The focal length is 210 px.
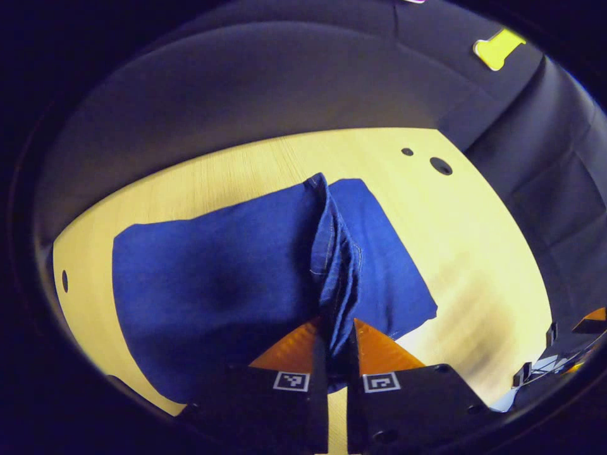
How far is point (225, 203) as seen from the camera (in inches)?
9.15

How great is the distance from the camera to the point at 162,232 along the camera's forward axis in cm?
18.5

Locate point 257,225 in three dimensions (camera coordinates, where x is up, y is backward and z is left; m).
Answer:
(0.003, -0.199, 0.047)

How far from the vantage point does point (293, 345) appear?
101 mm

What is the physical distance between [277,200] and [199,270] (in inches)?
4.50

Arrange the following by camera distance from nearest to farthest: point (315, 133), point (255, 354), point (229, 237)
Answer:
1. point (255, 354)
2. point (229, 237)
3. point (315, 133)

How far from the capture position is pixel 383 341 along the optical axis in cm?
9.7

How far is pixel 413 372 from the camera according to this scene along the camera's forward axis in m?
0.06

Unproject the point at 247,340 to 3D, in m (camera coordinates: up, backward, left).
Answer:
(-0.109, -0.146, 0.053)

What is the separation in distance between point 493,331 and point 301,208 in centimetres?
34.4

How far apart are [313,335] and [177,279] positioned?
145 mm

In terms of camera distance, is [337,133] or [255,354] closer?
[255,354]

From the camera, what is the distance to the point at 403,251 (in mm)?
197

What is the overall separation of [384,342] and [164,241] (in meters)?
0.23

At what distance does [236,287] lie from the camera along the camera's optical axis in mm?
170

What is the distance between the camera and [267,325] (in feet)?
0.51

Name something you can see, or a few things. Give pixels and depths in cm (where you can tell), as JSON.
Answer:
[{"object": "blue jeans", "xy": [217, 265], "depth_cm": 17.9}, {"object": "light wooden table", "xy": [470, 253]}]

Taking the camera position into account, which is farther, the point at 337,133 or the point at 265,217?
the point at 337,133
